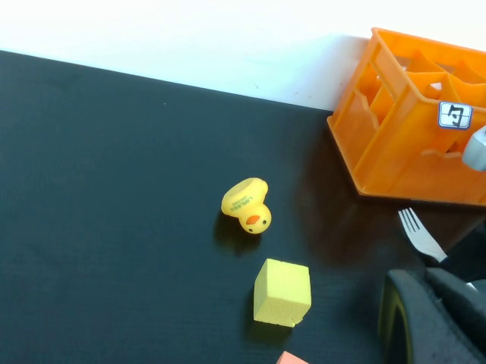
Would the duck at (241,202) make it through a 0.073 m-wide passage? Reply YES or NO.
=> YES.
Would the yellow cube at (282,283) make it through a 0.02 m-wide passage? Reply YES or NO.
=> NO.
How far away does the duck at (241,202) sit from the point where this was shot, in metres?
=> Approx. 0.421 m.
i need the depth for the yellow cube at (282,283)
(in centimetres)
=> Approx. 36.4 cm.
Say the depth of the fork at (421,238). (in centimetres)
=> Approx. 50.7 cm.
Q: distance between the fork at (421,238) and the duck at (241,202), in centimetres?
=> Approx. 21.9 cm.
